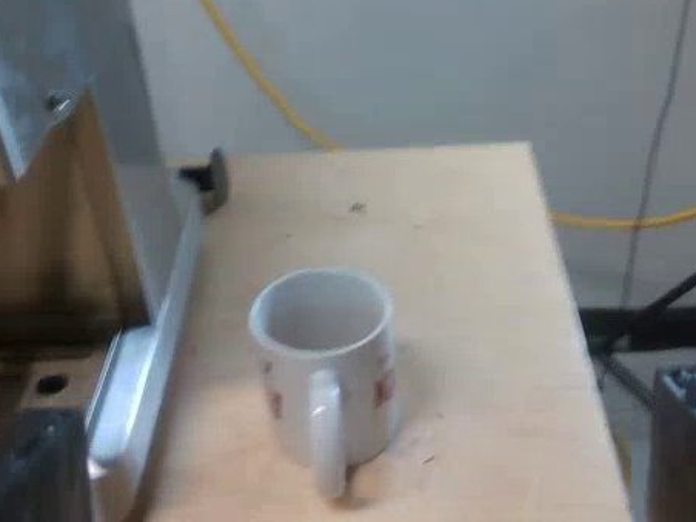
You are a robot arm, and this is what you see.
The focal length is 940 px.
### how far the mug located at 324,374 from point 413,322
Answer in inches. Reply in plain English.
It's about 6.8 inches.

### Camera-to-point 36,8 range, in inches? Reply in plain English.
About 18.1 inches from the camera.

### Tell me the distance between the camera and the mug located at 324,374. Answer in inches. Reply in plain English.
Approximately 20.1 inches.

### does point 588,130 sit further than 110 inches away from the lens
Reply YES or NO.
NO

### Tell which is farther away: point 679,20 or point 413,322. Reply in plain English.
I think point 679,20.

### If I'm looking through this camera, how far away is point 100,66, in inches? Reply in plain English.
21.6 inches or so.

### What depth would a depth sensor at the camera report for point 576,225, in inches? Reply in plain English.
Looks like 60.0 inches.

